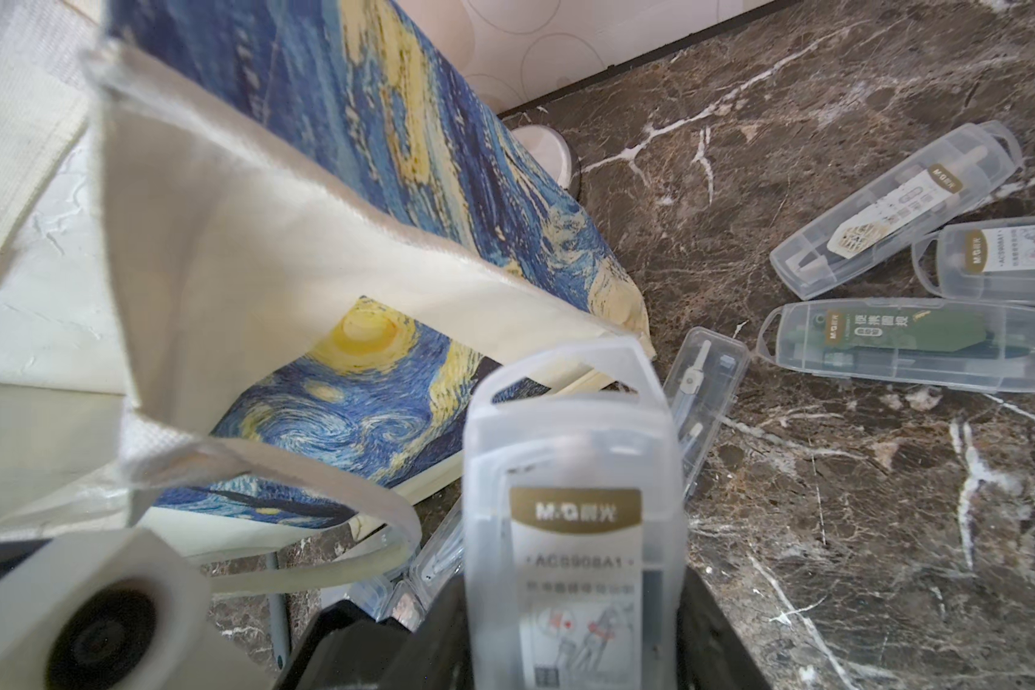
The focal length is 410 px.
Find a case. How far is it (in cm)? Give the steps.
Position in the image: (949, 175)
Opposite edges: (879, 177), (917, 240)
Apparent span = √((917 − 879)² + (240 − 177)²) = 74 px
Actual span ≈ 4.4 cm
Depth = focal length × actual span / apparent span = 410 × 4.4 / 74 = 24.4 cm
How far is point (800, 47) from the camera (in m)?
0.326
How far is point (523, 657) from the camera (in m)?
0.079
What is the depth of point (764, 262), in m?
0.297
